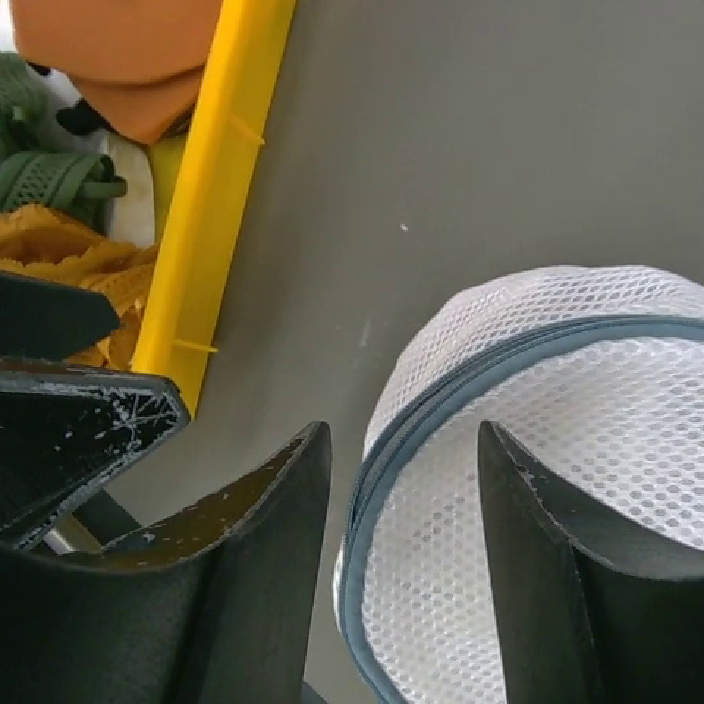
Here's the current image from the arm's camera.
(1) A person stands in front of the camera, facing it. Which of their hands, right or left, is nearer to the yellow plastic tray seen at (223, 140)?
(A) left
(B) right
Solution: B
(2) Is the part of the laundry bag seen at (671, 404) lost if only the left half of the frame is kept?
(A) yes
(B) no
Solution: A
(3) When the yellow plastic tray seen at (223, 140) is dragged toward the photo's centre, which side of it leads, left or right?
(A) left
(B) right
Solution: B
